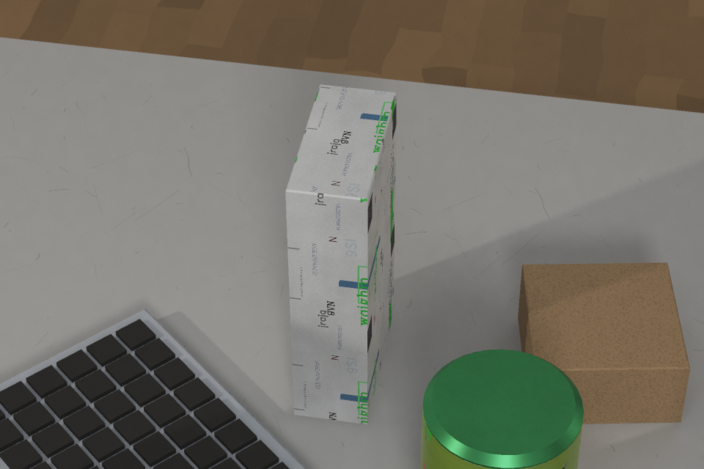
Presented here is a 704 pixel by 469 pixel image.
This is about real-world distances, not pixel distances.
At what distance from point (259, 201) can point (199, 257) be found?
2.40 inches

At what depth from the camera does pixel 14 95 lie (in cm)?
117.7

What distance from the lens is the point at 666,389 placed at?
94.2 centimetres

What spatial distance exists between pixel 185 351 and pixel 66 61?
11.95 inches

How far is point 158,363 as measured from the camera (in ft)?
3.188

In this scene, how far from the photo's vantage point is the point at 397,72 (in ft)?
7.652

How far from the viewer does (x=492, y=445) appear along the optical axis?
80.4 cm

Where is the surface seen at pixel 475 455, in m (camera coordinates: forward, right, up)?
(0.802, 0.055, -0.099)

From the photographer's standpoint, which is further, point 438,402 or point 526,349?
point 526,349

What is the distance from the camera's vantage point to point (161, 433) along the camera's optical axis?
3.077 ft

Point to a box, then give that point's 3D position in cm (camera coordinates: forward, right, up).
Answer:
[342,251], at (87.9, -0.5, -0.8)

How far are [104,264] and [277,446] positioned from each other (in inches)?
7.43

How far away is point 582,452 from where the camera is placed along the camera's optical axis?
0.945 metres

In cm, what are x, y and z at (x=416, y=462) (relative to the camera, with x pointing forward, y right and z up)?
(94.1, 3.4, -11.9)

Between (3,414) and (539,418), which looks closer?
(539,418)

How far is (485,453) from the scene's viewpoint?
801 millimetres

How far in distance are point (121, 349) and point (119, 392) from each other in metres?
0.032

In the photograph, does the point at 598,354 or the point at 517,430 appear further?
the point at 598,354
